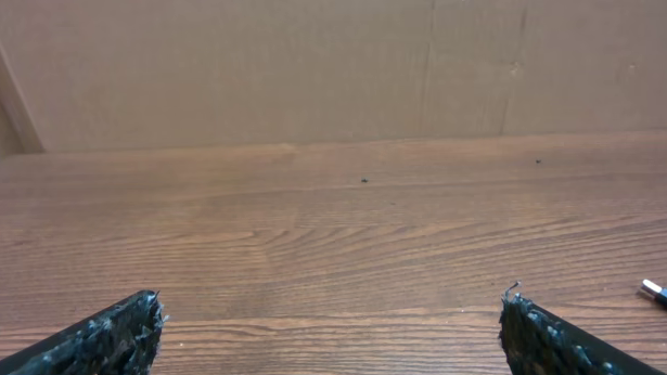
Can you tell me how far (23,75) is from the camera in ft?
1.866

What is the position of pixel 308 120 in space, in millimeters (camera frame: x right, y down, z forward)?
(-43, -115, 608)

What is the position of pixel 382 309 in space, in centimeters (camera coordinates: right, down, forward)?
(4.2, 10.5, 30.3)

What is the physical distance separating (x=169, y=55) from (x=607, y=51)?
70.0 centimetres

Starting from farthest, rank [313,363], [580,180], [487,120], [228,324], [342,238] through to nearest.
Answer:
[487,120]
[580,180]
[342,238]
[228,324]
[313,363]

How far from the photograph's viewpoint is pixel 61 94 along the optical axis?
583 millimetres

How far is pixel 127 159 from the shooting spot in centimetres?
59.1

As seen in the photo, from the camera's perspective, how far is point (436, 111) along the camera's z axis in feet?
1.975

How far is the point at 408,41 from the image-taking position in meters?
0.548

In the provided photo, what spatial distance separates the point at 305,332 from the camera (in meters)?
0.286

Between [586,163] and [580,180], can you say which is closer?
[580,180]

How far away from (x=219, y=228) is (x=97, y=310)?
0.466ft

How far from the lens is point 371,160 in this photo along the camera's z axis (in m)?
0.550

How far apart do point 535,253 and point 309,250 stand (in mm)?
232

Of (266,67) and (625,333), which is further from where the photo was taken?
(266,67)

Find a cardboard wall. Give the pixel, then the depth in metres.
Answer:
[335, 67], 0.565 metres

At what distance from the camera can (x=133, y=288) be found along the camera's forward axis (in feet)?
1.100

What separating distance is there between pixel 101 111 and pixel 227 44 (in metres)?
0.251
